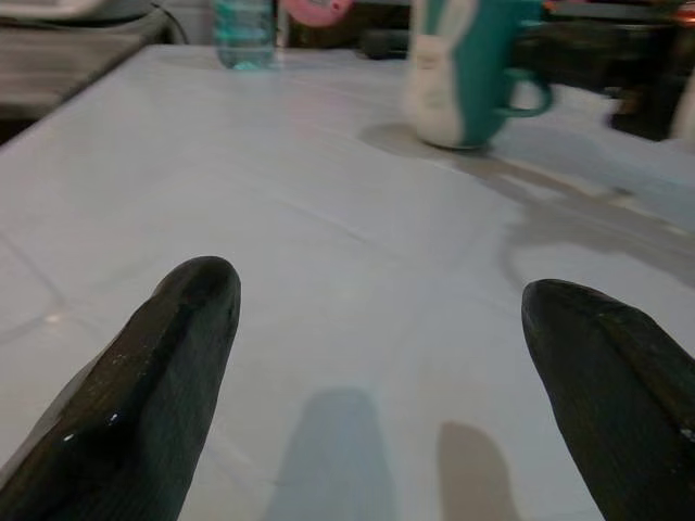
**Question:** is the spot at 53,135 more distant from the lens than the spot at 556,367
Options: Yes | No
**Answer:** Yes

**Question:** The spot at 371,223 — depth?
Options: 9 in | 5 in
**Answer:** 9 in

**Question:** Please report how much more distance separates the camera from the spot at 487,281 than from the spot at 68,386.
Options: 3 in | 5 in
**Answer:** 5 in

**Question:** Who is nearer to the camera, the spot at 36,286 or the spot at 635,267?
Options: the spot at 635,267 | the spot at 36,286
**Answer:** the spot at 36,286

